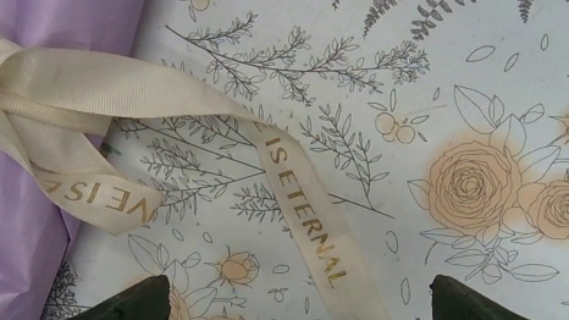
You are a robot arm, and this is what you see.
Taking min over x of the image's centre point and the looped cream ribbon at x=36, y=100, which would be picked, the object or the centre?
(1) the centre (2) the object
Answer: (2) the object
If a vertical line through the gripper splits the frame and I delete the piece lacking the looped cream ribbon at x=36, y=100, is it the right or left piece that gets deleted?
(1) left (2) right
Answer: (2) right
